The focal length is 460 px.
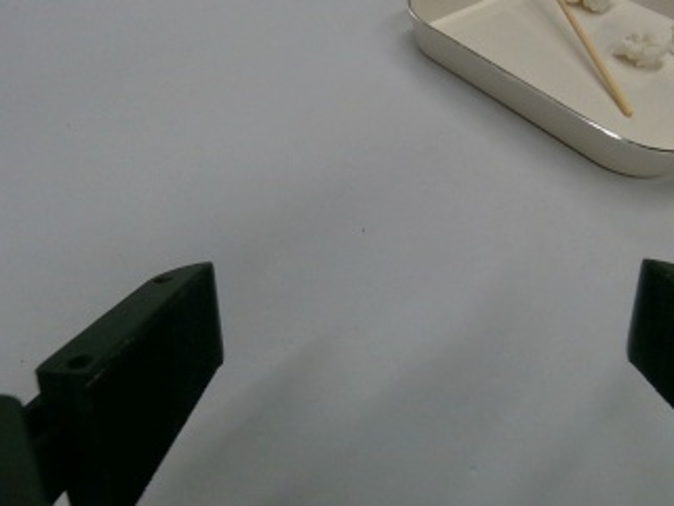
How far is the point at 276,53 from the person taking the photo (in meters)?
0.219

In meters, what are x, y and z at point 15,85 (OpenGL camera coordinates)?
(-0.135, 0.071, -0.204)

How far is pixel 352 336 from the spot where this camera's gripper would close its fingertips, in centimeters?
3.0

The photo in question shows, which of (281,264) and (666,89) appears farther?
(666,89)

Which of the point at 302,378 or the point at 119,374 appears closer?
the point at 119,374

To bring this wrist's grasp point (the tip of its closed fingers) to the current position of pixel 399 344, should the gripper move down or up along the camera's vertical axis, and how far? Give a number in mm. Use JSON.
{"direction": "down", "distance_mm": 19}

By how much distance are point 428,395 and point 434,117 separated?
0.393 ft

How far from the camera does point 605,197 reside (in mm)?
162

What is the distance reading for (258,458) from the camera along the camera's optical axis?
113 mm

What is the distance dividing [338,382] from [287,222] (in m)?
0.059

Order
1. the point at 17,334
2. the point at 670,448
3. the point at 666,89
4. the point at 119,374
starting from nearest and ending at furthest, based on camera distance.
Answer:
the point at 119,374 → the point at 670,448 → the point at 17,334 → the point at 666,89

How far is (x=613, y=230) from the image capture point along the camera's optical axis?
0.501 feet

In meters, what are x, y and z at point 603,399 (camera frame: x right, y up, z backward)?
(0.073, -0.040, -0.118)

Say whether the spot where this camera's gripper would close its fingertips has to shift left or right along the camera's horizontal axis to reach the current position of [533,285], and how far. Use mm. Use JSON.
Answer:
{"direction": "right", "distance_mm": 43}

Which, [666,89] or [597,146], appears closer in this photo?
[597,146]

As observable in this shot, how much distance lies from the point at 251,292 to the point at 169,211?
0.147 feet

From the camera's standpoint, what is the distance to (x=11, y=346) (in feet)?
0.434

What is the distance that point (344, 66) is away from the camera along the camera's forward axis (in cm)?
21.3

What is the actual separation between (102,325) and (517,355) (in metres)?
0.104

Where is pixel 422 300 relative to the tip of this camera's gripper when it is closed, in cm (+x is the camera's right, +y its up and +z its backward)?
(0.6, -0.7, -2.6)

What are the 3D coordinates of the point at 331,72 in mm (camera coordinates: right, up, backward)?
(-2, 82, -210)

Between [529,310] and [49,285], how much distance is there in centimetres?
14.5

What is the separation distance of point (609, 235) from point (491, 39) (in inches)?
4.99

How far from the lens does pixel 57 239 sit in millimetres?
154

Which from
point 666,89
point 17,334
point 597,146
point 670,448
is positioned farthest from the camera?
point 666,89

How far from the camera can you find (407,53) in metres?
0.219

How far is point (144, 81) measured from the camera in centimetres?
20.6
